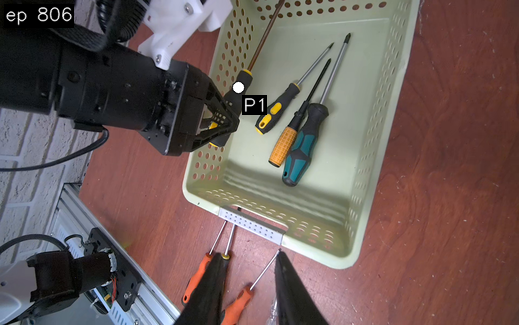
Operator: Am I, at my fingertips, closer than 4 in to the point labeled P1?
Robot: No
